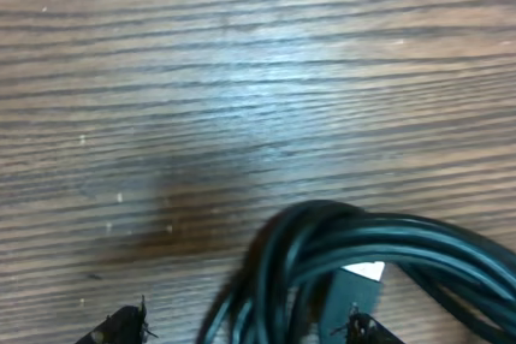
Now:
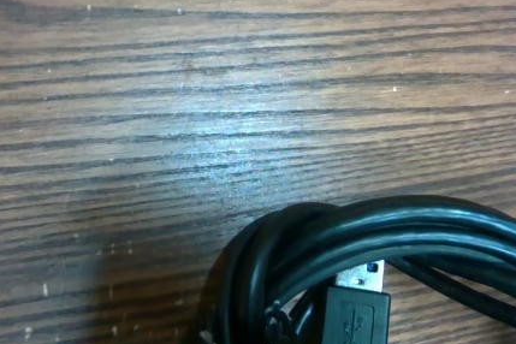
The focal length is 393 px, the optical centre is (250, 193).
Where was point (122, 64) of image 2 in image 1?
[172, 22]
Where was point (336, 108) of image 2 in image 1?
[347, 59]
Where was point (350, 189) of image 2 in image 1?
[355, 127]
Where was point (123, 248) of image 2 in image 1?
[175, 169]
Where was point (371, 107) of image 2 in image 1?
[377, 58]
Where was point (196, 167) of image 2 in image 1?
[231, 108]
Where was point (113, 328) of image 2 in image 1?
[168, 227]
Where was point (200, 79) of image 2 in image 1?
[234, 35]
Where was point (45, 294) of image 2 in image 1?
[119, 200]
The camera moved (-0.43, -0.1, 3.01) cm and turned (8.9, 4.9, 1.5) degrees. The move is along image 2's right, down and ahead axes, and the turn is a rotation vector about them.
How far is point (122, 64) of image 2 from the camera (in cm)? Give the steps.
Same point in image 1: (172, 22)
Lens distortion: small
Without the rotation = (172, 22) rotated by (-8.9, -4.9, -1.5) degrees = (138, 90)
Shift in y = 90 − 64 = 26 px
Pixels from centre = 90 − 193 = -103 px
Depth = (focal length × move down − pixels from centre × move ahead) ÷ shift = (393 × (-0.1) − (-103) × 3.01) ÷ 26 = (-39.3 − (-310.03)) ÷ 26 = 270.73 ÷ 26 = 10.4 cm
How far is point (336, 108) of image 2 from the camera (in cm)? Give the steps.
Same point in image 1: (347, 59)
Lens distortion: small
Without the rotation = (347, 59) rotated by (-8.9, -4.9, -1.5) degrees = (306, 124)
Shift in x = 306 − 336 = -30 px
Pixels from centre = 306 − 250 = 56 px
Depth = (focal length × move right − pixels from centre × move ahead) ÷ shift = (393 × (-0.43) − 56 × 3.01) ÷ (-30) = (-168.99 − 168.56) ÷ (-30) = -337.55 ÷ (-30) = 11.3 cm
